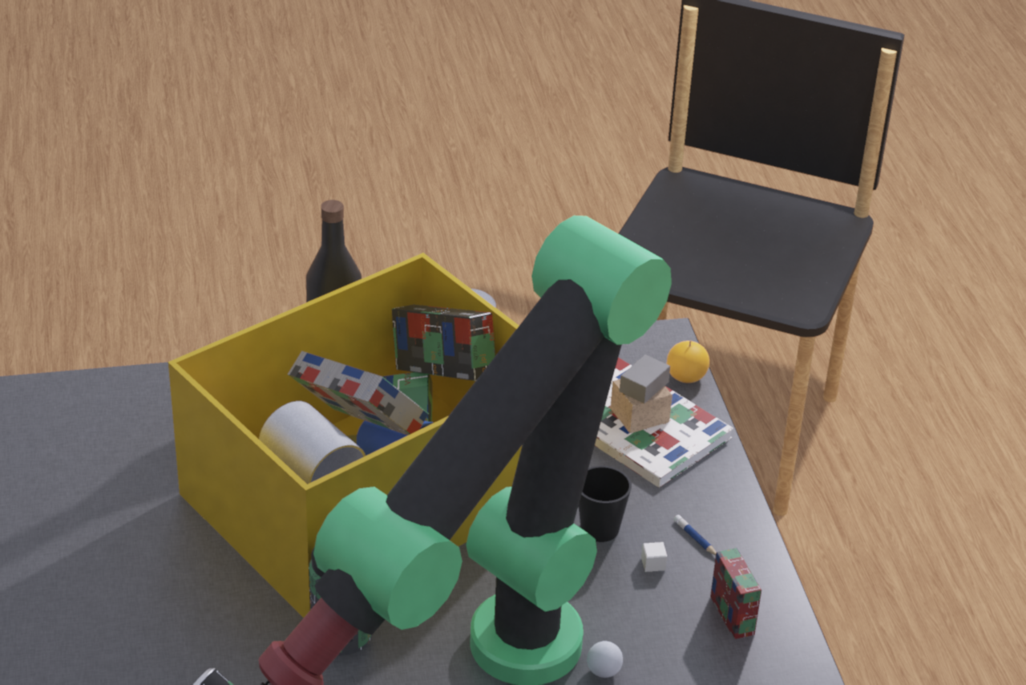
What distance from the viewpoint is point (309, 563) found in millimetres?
2388

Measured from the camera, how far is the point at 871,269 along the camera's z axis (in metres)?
4.537

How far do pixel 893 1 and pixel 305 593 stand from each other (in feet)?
11.914

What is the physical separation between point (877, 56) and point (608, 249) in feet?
5.565

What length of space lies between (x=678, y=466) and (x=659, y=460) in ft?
0.088

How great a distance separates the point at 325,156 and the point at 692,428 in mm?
2269

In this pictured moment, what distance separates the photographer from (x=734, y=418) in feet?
13.438

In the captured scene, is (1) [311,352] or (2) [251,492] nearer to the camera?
(2) [251,492]

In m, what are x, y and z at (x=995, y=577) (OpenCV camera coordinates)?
(0.905, 0.439, 3.752)

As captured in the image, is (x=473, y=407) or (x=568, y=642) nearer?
(x=473, y=407)

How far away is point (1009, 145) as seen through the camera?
4.985 metres

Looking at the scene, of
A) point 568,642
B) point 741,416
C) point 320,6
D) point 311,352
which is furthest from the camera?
point 320,6

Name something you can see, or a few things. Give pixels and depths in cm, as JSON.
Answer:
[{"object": "box", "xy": [644, 378], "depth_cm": 270.4}, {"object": "ball", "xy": [604, 659], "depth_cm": 237.2}]

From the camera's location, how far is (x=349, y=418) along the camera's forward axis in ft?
9.059

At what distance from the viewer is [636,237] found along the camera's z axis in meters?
3.786

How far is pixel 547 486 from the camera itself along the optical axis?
2.253 meters

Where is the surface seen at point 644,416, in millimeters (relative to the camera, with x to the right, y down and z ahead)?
(178, 101, 2727)

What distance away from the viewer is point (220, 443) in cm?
246.0
